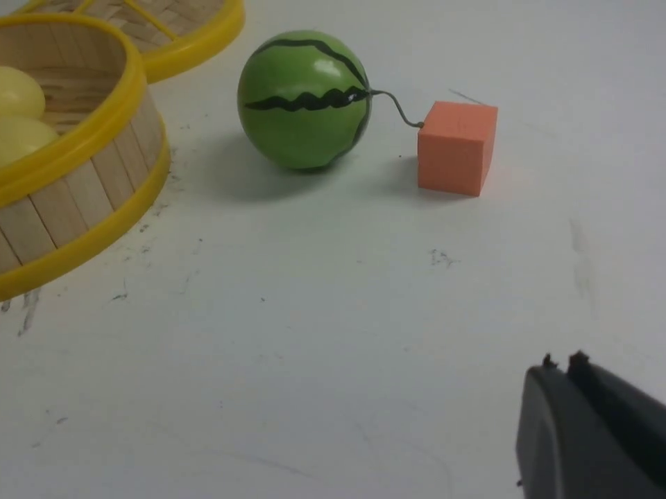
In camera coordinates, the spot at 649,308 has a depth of 280 millimeters.
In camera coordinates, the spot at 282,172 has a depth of 383 millimeters.
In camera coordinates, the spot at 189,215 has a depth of 364 millimeters.
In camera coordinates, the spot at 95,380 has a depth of 286 millimeters.
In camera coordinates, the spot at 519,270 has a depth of 303 millimeters.
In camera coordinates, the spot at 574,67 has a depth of 425 millimeters.
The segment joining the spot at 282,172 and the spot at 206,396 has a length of 158 millimeters.
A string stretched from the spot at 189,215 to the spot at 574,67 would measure 270 millimeters.
